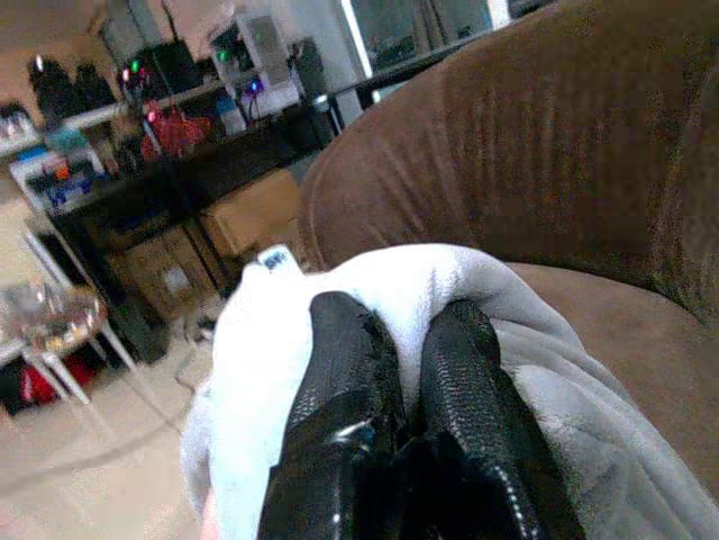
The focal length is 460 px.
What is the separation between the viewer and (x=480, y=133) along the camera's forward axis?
0.73 meters

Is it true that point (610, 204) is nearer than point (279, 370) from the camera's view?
No

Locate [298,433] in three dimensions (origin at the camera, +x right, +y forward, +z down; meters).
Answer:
(-0.008, 0.062, 0.023)

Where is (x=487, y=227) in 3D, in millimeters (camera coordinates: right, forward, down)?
(214, 767, -63)

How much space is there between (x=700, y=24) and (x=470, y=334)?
1.880 ft

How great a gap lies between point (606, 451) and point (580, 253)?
0.63 metres

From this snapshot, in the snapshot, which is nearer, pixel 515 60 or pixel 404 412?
pixel 404 412

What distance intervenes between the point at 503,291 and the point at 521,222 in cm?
64.3

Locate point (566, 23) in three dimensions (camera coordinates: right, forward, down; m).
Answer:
(0.285, 0.623, -0.334)

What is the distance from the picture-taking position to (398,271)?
90 millimetres

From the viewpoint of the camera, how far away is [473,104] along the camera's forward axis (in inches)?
29.06

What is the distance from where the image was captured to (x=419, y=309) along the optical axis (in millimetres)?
81

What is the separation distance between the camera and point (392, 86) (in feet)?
3.72

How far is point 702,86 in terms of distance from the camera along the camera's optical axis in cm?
45.4

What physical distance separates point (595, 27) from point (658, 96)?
0.15 m

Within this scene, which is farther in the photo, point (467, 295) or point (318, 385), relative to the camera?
point (467, 295)

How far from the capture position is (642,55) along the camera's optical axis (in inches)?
20.46

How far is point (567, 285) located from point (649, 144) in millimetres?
206

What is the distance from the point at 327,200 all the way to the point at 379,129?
0.16m

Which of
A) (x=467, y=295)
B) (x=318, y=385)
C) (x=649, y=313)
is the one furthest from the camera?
(x=649, y=313)

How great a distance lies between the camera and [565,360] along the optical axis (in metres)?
0.11

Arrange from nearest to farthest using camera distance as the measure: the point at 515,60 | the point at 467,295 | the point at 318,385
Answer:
the point at 318,385 < the point at 467,295 < the point at 515,60

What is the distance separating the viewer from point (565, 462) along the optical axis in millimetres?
71
